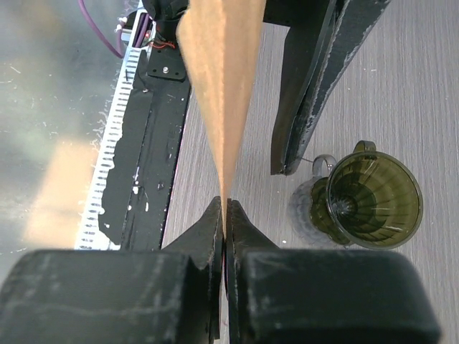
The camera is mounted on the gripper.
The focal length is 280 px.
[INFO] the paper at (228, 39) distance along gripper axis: 0.8 centimeters
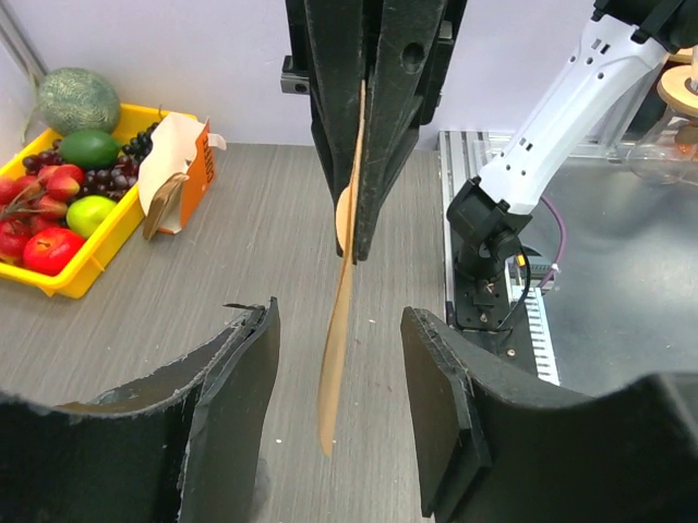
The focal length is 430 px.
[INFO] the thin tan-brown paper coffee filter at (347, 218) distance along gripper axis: 4.2 centimeters
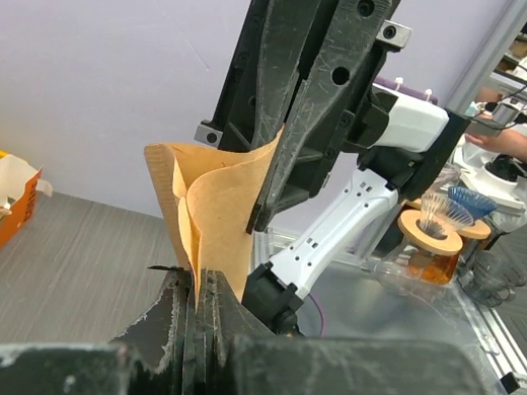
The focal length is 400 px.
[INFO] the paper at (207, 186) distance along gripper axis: 1.4 centimeters
